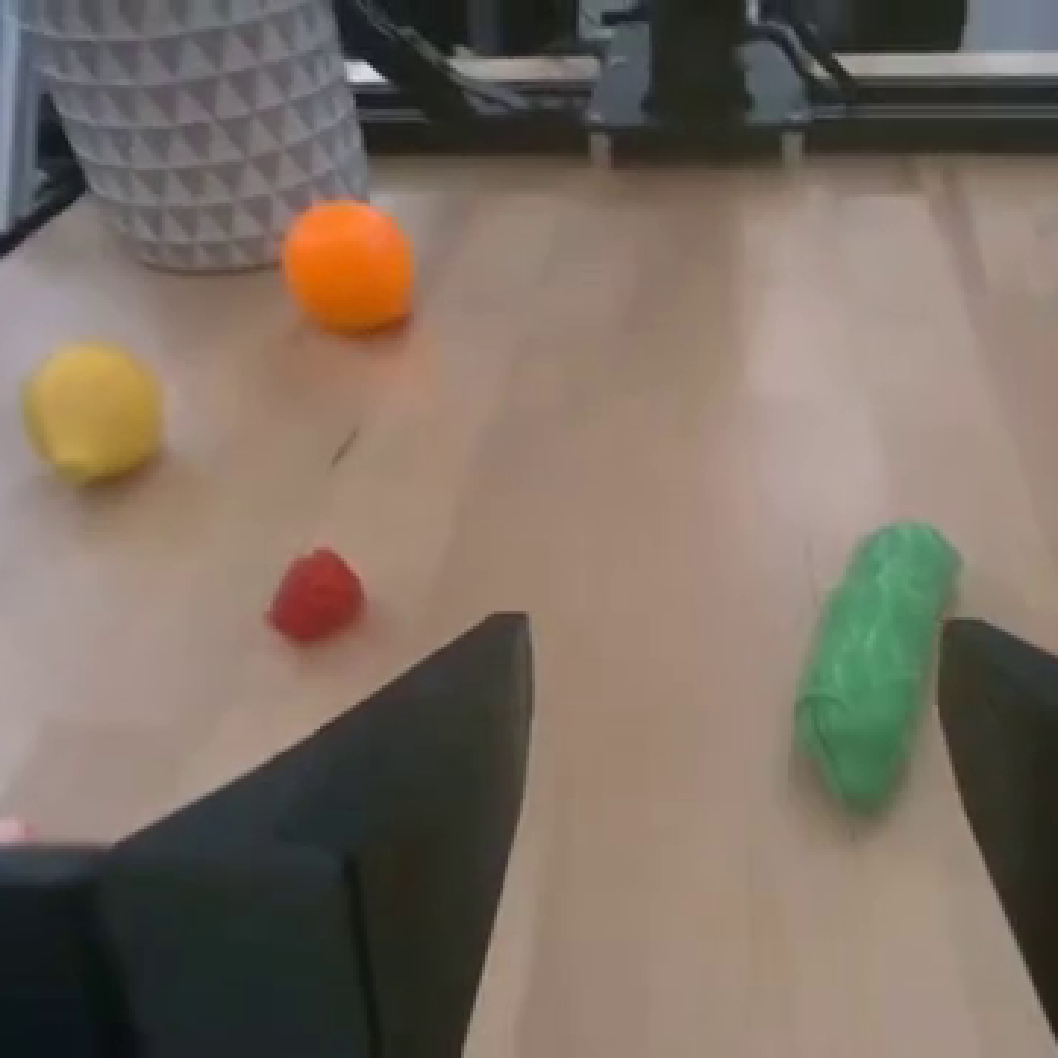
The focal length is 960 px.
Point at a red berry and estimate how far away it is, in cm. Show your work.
Location: (318, 601)
Endpoints: (271, 621), (353, 575)
Apparent size = sqrt((353 - 271)^2 + (621 - 575)^2) = 94 px
True size: about 2.7 cm
Depth = focal length * true size / apparent size = 960 * 2.7 / 94 = 27.6 cm
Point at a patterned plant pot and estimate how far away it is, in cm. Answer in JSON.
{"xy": [195, 83], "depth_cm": 40.1}
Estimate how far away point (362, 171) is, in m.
0.49
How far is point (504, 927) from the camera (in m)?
0.21
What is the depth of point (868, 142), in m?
0.54
